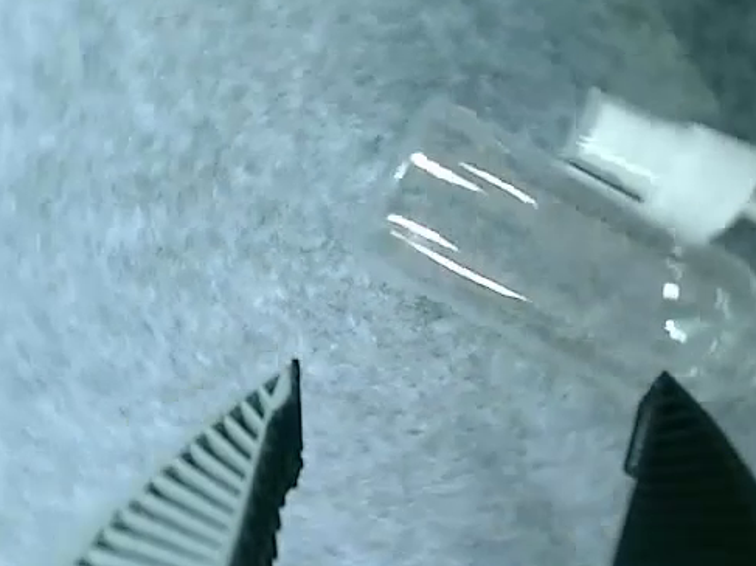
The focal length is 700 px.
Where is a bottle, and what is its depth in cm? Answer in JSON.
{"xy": [489, 225], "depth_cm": 18.3}
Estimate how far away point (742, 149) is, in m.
0.17
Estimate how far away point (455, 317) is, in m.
0.19
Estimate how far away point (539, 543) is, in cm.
21.4
